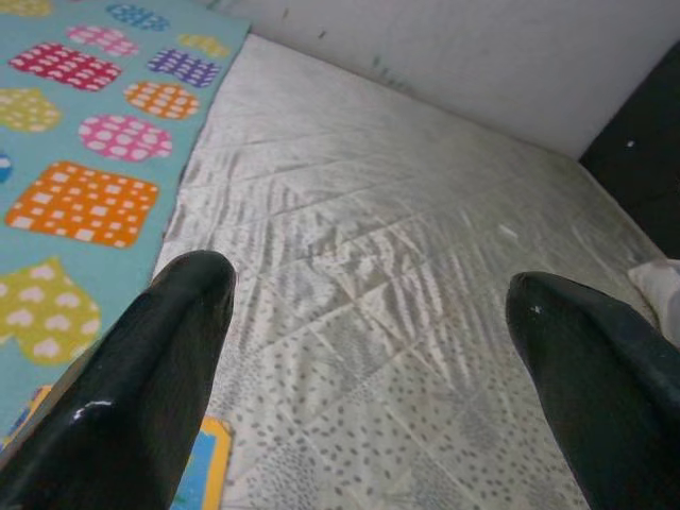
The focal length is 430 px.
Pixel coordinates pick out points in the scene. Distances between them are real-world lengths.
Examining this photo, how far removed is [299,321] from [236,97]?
22.59 inches

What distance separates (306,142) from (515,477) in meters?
0.666

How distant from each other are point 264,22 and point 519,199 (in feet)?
2.839

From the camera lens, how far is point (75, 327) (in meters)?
0.410

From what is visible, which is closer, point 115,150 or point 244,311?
point 244,311

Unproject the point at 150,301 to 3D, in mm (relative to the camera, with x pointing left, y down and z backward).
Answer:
(34, 8, -74)

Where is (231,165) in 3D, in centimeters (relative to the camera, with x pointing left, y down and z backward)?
(18.7, -14.9, -70.9)

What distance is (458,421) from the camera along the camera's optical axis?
1.648 feet

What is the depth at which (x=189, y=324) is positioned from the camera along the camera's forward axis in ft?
0.244

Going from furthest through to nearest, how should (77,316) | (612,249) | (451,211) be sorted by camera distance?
(612,249) > (451,211) > (77,316)

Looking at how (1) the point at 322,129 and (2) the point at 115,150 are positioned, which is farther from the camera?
(1) the point at 322,129

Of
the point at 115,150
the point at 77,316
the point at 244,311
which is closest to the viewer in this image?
the point at 77,316

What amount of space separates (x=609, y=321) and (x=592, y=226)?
1.249 m

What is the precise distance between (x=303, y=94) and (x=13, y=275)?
776 mm

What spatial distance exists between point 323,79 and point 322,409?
0.971 metres

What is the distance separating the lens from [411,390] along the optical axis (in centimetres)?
50.9

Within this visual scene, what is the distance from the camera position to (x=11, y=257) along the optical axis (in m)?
0.437

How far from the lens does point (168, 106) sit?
2.483ft

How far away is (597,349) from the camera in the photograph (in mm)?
71

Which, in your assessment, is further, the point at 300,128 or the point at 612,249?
the point at 612,249

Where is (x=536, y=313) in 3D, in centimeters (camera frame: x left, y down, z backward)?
(-3.9, 1.2, -8.9)

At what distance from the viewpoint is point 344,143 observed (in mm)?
929

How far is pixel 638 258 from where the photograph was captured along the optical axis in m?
1.116
